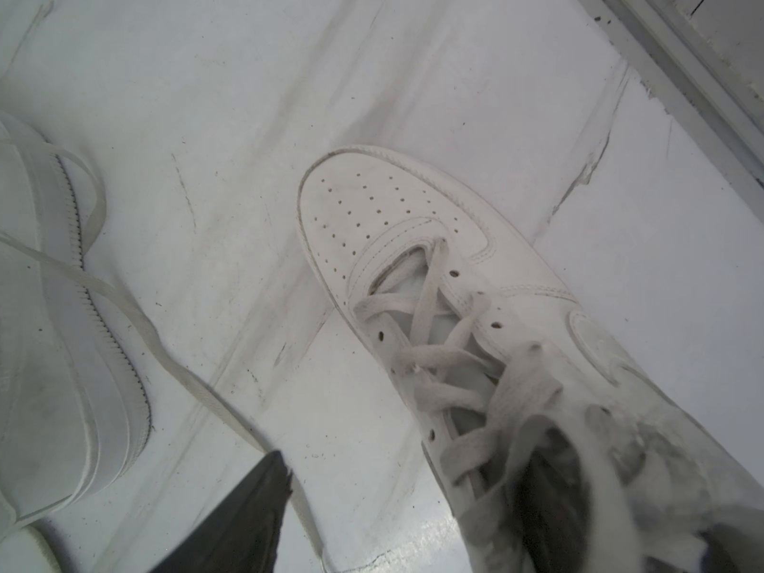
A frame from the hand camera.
Q1. With zero at the image's left edge, would a horizontal ruler reading at the shoe at (432, 265) exceed one at the white sneaker at (57, 428)?
A1. Yes

Q2. Leave the rightmost of the two items and take the other. Which one gets taken, the shoe at (432, 265) or the white sneaker at (57, 428)?
A2. The white sneaker

